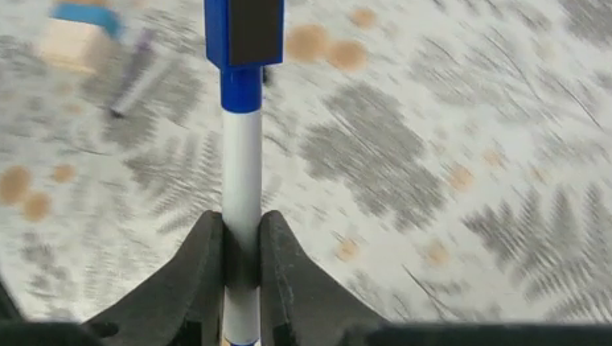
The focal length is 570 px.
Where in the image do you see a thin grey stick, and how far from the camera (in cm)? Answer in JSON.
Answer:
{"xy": [128, 78], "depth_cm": 52.5}

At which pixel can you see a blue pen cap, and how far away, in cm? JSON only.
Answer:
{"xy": [243, 8], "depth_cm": 10.6}

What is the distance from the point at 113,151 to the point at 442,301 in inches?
11.97

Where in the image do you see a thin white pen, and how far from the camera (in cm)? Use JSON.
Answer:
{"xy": [242, 160], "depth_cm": 12.5}

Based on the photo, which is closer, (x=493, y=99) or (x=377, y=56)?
(x=493, y=99)

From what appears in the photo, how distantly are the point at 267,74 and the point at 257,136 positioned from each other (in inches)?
14.98

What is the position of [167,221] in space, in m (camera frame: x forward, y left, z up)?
(0.464, 0.115, -0.040)

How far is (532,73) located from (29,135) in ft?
1.471

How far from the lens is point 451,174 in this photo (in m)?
0.428

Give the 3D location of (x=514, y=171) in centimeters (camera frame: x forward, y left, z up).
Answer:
(41.9, -14.5, 0.2)

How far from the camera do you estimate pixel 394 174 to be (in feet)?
1.434

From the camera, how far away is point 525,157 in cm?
42.1

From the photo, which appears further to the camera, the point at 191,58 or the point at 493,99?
the point at 191,58

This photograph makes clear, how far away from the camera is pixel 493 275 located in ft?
1.300

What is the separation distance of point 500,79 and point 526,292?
15.9cm

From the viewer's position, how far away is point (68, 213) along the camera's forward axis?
1.605ft

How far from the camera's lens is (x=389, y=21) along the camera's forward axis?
48.8 cm

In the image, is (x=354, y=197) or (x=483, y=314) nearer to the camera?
(x=483, y=314)

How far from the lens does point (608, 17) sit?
44.7 centimetres

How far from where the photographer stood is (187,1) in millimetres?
550
